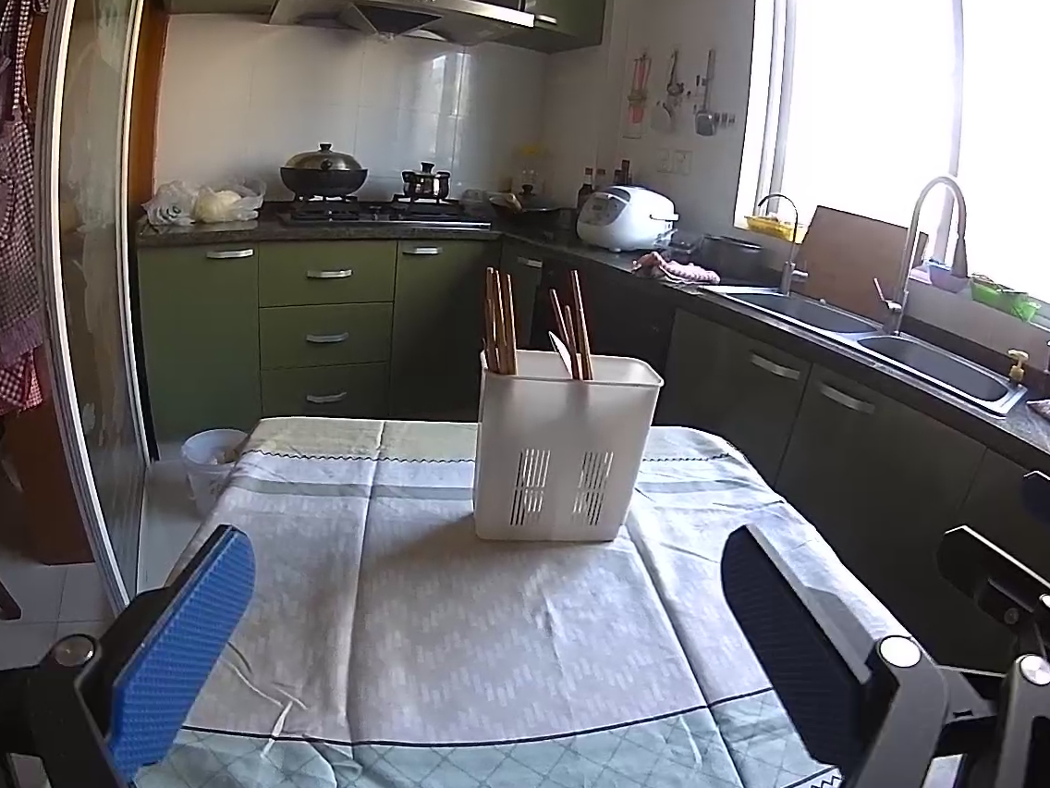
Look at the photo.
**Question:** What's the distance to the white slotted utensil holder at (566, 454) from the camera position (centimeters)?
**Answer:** Roughly 45.0 centimeters.

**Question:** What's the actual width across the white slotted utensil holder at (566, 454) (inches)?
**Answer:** My estimate is 5.4 inches.

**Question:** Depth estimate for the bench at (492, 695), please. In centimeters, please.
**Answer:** The camera is 32.3 centimeters from the bench at (492, 695).

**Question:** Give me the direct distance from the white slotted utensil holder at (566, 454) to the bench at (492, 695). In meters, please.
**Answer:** approx 0.199 meters

